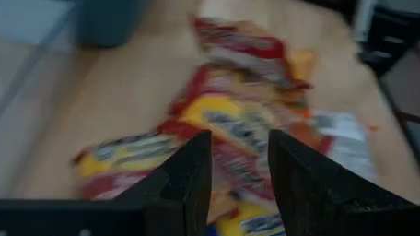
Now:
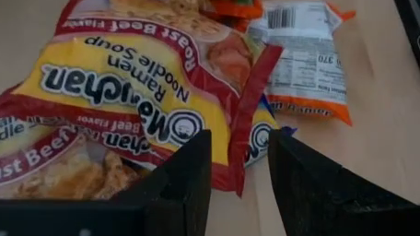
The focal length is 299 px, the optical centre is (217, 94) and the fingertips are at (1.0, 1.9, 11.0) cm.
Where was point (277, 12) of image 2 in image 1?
[324, 117]
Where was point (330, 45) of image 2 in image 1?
[363, 146]
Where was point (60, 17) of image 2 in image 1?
[186, 88]
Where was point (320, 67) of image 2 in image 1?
[357, 160]
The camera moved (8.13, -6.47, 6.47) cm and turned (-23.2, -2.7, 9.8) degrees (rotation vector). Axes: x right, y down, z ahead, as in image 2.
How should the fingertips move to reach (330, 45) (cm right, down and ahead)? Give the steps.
In image 1: (363, 146)
Lens distortion: small
Without the rotation = (363, 146) rotated by (23.2, 2.7, -9.8) degrees = (382, -5)
Disparity in x = 382 − 330 = 52 px
Pixels from centre = 382 − 217 = 165 px
Depth = (focal length × move right − pixels from centre × move ahead) ÷ disparity = (299 × 8.13 − 165 × 6.47) ÷ 52 = (2430.87 − 1067.55) ÷ 52 = 1363.32 ÷ 52 = 26.2 cm
Right of the camera = (x − centre x) × depth ÷ focal length = (330 − 217) × 26.2 ÷ 299 = 9.9 cm
Down from the camera = (y − centre y) × depth ÷ focal length = (45 − 94) × 26.2 ÷ 299 = -4.3 cm
From the fingertips = (right, down, depth) − fingertips = (9.9, -4.3, 26.2) − (1.0, 1.9, 11.0) = (8.9, -6.2, 15.2) cm
Between the fingers? no
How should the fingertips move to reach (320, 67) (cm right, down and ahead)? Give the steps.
In image 1: (357, 160)
Lens distortion: small
Without the rotation = (357, 160) rotated by (23.2, 2.7, -9.8) degrees = (375, 11)
Disparity in y = 11 − 67 = -56 px
Pixels from centre = 11 − 94 = -83 px
Depth = (focal length × move down − pixels from centre × move ahead) ÷ disparity = (299 × (-6.47) − (-83) × 6.47) ÷ (-56) = (-1934.53 − (-537.01)) ÷ (-56) = -1397.52 ÷ (-56) = 25.0 cm
Right of the camera = (x − centre x) × depth ÷ focal length = (320 − 217) × 25.0 ÷ 299 = 8.6 cm
Down from the camera = (y − centre y) × depth ÷ focal length = (67 − 94) × 25.0 ÷ 299 = -2.3 cm
From the fingertips = (right, down, depth) − fingertips = (8.6, -2.3, 25.0) − (1.0, 1.9, 11.0) = (7.6, -4.2, 14.0) cm
Between the fingers? no
